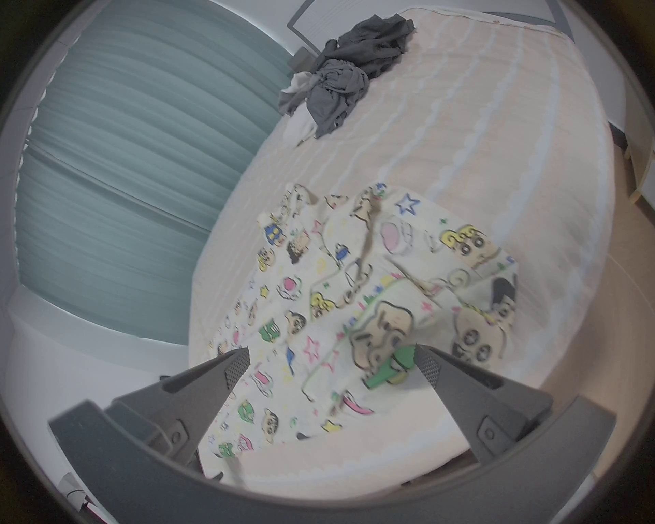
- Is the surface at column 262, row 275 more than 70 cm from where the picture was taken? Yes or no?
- No.
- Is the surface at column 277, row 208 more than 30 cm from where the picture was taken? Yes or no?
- Yes.
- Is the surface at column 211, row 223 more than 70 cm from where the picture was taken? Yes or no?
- Yes.
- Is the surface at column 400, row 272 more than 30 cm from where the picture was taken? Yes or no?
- No.
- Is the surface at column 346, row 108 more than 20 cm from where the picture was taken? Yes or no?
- Yes.
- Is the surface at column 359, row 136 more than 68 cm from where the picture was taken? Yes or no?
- No.
